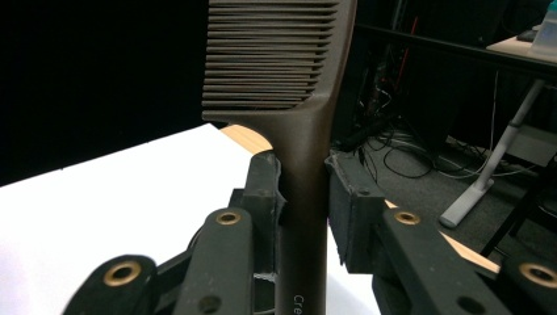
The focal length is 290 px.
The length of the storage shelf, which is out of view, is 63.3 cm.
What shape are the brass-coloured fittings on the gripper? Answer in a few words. Round, like rings
Estimate how far the dark brown comb at (298, 110) lies from the surface at (522, 160) in the physical scene. Roughly is fine. 6 ft
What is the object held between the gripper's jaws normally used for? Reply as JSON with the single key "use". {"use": "combing hair"}
How far does the surface at (455, 70) lie from the point of view of this shot? Roughly is fine. 4 ft
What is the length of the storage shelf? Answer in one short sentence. The storage shelf is 63.3 cm long.
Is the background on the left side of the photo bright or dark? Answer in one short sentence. The background on the left side is very dark.
